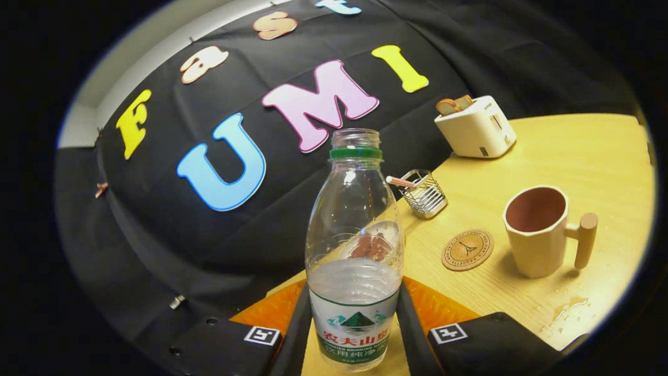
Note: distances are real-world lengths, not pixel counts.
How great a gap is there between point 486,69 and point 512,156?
0.702 meters

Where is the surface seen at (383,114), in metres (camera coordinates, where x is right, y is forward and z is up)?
(0.179, 0.722, 0.320)

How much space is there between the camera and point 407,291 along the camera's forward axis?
10.8cm

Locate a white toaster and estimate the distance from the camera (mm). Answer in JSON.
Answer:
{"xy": [477, 126], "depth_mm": 421}

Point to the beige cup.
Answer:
[540, 230]

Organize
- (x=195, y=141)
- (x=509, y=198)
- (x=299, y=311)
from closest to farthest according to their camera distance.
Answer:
(x=299, y=311)
(x=509, y=198)
(x=195, y=141)

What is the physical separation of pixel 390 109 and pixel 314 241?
2.508 feet

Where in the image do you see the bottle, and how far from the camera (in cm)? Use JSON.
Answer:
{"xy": [356, 257], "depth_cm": 10.0}

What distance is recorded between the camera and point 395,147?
72.6 cm

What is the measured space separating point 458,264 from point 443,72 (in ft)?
3.392

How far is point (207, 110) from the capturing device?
2.049 feet

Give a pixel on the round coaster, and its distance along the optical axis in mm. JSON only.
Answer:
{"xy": [466, 249], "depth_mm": 287}

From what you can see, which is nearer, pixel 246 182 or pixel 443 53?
pixel 246 182

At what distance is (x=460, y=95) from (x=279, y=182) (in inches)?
37.91

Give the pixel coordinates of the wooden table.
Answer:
[579,149]

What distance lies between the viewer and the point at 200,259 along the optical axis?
0.625 meters

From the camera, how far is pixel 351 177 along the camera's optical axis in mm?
108

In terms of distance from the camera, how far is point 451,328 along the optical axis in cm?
5.7

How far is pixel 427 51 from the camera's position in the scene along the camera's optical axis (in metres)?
0.774

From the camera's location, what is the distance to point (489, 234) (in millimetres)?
277

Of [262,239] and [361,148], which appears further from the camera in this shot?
[262,239]

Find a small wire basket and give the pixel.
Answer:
(426, 193)

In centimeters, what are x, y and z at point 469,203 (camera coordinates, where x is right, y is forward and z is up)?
(30.2, 39.3, -3.7)
